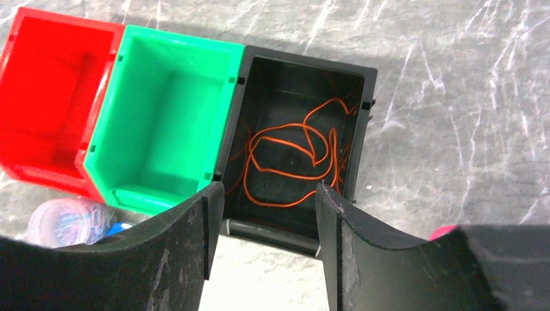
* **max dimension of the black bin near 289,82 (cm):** 17.9
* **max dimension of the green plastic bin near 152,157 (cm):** 18.3
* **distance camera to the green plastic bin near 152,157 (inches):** 13.0
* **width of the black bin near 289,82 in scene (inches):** 4.6
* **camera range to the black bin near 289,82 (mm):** 301
